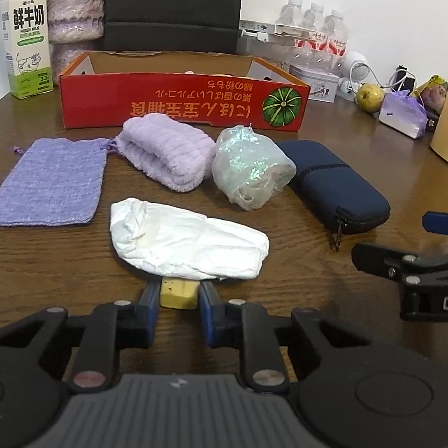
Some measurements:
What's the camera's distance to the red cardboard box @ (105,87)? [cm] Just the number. 33.1
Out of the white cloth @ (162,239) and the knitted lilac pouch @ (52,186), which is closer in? white cloth
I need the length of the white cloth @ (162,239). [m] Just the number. 0.095
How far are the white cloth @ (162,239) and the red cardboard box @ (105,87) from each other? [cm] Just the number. 23.4
